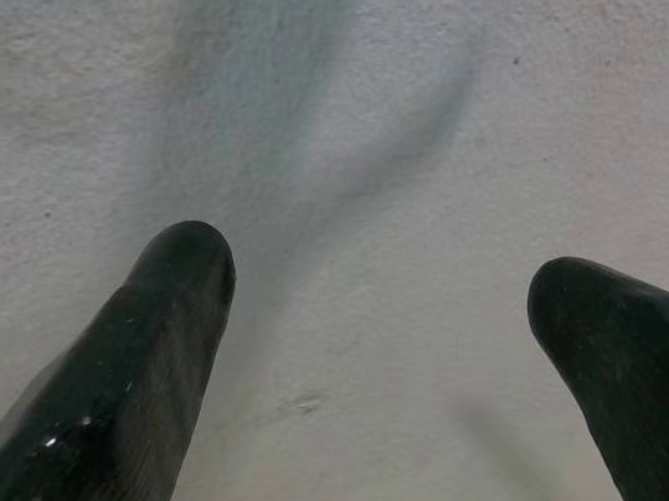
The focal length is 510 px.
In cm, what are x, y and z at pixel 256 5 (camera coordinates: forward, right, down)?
(13.5, -2.1, -6.6)

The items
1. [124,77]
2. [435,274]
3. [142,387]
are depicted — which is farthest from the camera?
[435,274]

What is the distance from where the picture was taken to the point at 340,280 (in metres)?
0.20

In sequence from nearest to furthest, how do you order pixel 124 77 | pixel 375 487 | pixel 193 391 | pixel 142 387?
pixel 142 387 → pixel 193 391 → pixel 124 77 → pixel 375 487

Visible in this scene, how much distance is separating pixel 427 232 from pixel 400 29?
8.0 centimetres

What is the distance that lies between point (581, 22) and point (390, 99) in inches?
2.89

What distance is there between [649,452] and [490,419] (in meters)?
0.23

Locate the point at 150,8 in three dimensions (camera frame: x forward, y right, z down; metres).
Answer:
(0.127, -0.047, -0.061)

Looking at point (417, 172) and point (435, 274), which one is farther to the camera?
point (435, 274)

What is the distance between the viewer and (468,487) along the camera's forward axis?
1.056 ft

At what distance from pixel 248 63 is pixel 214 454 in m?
0.17

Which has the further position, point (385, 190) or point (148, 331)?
point (385, 190)

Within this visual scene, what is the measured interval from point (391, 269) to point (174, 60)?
0.11m

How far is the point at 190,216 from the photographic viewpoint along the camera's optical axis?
16.3 centimetres

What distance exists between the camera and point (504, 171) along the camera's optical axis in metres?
0.20

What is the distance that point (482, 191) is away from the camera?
0.20m

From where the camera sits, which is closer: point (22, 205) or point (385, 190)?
point (22, 205)

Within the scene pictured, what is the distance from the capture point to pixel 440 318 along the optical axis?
0.765ft

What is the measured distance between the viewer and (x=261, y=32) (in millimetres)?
139

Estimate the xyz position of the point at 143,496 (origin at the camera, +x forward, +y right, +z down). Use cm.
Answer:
(6.6, -2.4, 3.1)

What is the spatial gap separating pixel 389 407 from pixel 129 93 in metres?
0.19

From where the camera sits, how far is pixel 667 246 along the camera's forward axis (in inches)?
9.94

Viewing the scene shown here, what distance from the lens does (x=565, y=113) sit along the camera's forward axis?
18.8cm
